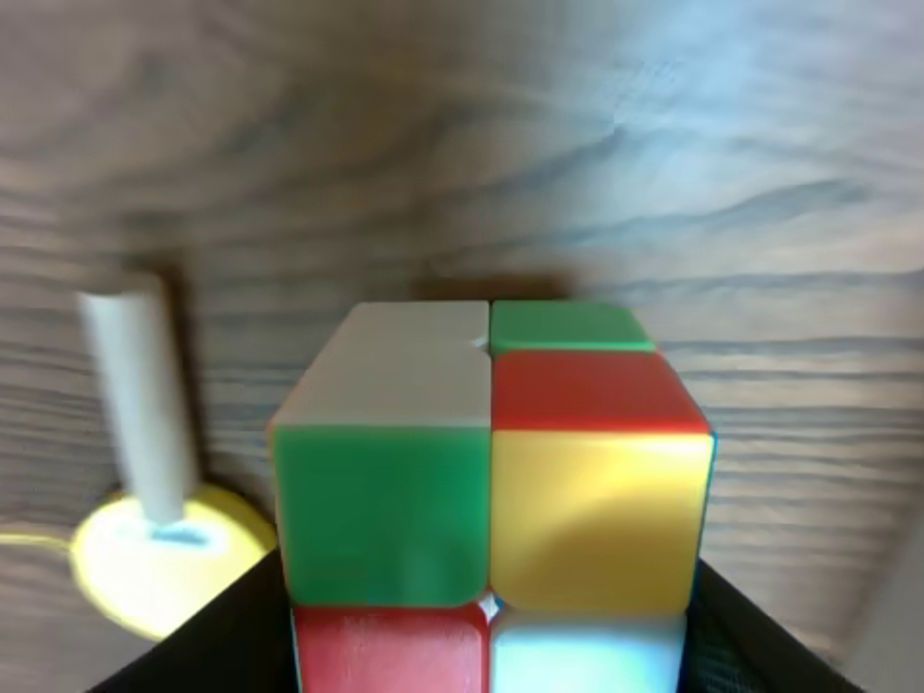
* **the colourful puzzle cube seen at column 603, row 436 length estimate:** 32 millimeters.
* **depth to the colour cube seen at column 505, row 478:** 67 millimeters.
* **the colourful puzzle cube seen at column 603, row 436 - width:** 23 millimeters.
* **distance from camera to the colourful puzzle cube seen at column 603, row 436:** 66 millimeters.
